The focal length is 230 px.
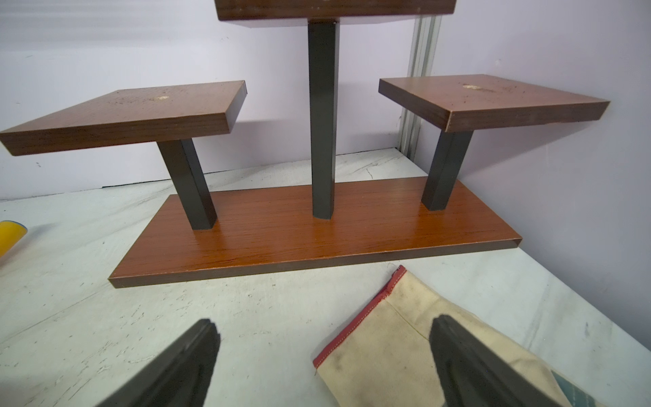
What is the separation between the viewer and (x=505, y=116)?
0.617ft

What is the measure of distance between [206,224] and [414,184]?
0.32 m

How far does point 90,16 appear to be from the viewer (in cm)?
30.4

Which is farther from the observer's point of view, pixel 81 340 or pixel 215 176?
pixel 215 176

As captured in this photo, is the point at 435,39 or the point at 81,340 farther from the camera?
the point at 435,39

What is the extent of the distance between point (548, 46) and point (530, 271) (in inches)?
9.06

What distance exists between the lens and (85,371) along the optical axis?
187mm

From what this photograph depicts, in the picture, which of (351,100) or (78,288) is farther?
(351,100)

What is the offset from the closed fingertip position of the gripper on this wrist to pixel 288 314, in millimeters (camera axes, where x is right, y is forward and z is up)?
(-34, 130, -54)

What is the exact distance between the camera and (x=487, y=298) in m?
0.23

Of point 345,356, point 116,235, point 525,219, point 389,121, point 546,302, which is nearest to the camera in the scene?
point 345,356

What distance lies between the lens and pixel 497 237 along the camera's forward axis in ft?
0.91

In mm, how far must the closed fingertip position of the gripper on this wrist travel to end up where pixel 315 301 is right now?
148

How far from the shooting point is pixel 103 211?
36.3 centimetres

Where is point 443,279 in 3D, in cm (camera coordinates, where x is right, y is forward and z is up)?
(13.5, 25.3, -8.2)

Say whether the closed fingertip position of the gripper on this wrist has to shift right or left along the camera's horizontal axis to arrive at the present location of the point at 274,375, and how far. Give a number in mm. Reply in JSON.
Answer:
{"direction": "left", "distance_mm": 39}

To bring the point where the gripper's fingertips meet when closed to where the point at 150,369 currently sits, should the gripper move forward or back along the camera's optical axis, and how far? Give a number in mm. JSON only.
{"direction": "back", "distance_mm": 28}

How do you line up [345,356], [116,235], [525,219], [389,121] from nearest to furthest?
[345,356], [525,219], [116,235], [389,121]

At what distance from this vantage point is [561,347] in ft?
0.65

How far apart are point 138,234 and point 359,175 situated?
1.189 ft

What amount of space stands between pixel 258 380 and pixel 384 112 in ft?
1.53

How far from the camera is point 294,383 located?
0.18 m

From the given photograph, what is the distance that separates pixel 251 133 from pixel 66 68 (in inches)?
10.30

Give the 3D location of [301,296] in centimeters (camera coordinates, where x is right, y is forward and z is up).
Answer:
(-2.1, 24.0, -9.5)

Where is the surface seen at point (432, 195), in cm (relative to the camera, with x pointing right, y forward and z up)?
(15.0, 30.8, 0.6)

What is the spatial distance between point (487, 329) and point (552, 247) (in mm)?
155

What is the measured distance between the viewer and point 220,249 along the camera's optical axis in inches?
10.70
